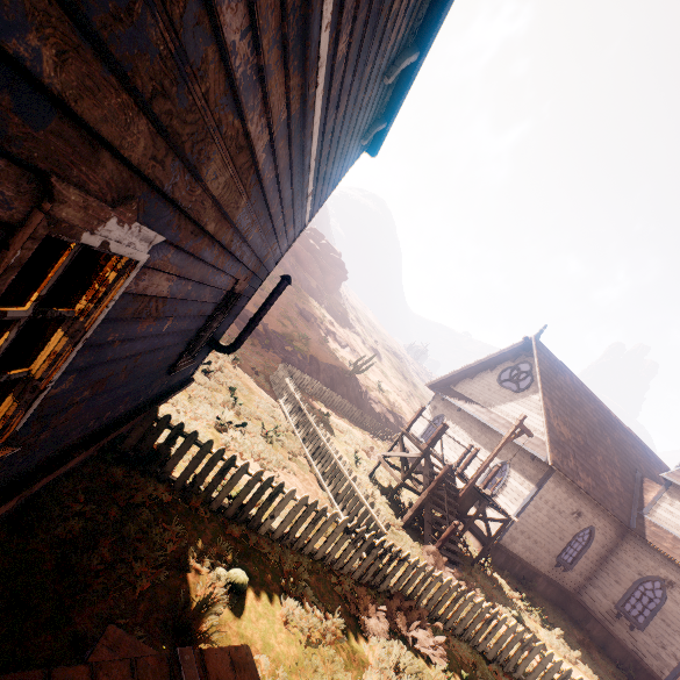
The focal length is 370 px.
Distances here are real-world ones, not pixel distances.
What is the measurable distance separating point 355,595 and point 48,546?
211 inches

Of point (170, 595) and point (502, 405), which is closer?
point (170, 595)

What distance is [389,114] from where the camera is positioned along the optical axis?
20.9ft

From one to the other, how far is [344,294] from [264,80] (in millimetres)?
62850

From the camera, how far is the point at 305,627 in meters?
5.27

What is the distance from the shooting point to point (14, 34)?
35.3 inches

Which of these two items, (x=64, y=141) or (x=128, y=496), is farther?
(x=128, y=496)

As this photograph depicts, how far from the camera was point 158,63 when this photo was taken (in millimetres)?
1356

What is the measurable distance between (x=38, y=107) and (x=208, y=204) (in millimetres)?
1570

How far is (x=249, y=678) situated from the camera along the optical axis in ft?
6.65

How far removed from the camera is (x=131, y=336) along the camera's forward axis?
2985 mm

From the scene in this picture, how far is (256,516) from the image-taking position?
6.41 meters

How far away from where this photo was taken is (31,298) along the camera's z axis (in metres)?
1.72

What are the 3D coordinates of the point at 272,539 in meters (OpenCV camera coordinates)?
(-1.25, 3.68, 6.72)

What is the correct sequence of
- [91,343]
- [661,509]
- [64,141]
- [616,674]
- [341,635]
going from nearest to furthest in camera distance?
[64,141] → [91,343] → [341,635] → [616,674] → [661,509]

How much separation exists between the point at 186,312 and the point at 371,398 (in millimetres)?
26208

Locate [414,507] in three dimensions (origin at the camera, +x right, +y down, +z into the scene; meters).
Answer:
(2.43, 5.53, 12.22)

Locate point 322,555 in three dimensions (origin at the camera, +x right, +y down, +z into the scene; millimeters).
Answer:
(-346, 4105, 6991)

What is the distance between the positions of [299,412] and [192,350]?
8233 millimetres

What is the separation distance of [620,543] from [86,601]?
2208 cm

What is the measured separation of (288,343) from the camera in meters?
25.8

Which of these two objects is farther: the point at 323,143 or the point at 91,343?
the point at 323,143

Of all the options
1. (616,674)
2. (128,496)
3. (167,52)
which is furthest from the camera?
(616,674)
